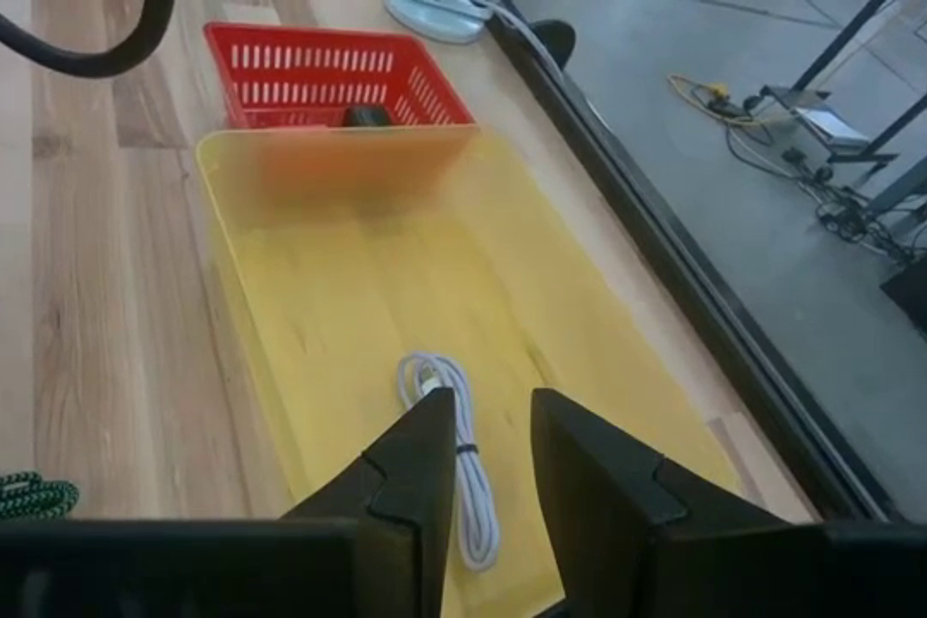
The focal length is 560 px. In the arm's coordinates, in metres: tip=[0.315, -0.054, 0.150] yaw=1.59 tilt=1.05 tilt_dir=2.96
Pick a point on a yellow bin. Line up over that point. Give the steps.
Yellow bin: at (399, 249)
Going straight down, the gripper lands at: (336, 585)
Offset right in the picture ≈ 0.016 m
Offset up in the picture ≈ 0.201 m
Picture right, in the arm's axes = (cos(yaw), sin(yaw)) = (cos(1.59), sin(1.59)) = (-0.019, 1.000)
Picture up, in the arm's axes = (-sin(yaw), cos(yaw)) = (-1.000, -0.019)
Move = offset right × picture right + offset up × picture up = 0.016 × (-0.019, 1.000) + 0.201 × (-1.000, -0.019) = (-0.201, 0.012) m
Target = tip + move = (0.315, -0.054) + (-0.201, 0.012) = (0.114, -0.042) m
Distance to move = √((-0.201)² + 0.012²) = 0.201 m
Lined up before moving (within 0.02 m)? 0.201 ≥ 0.02, so no
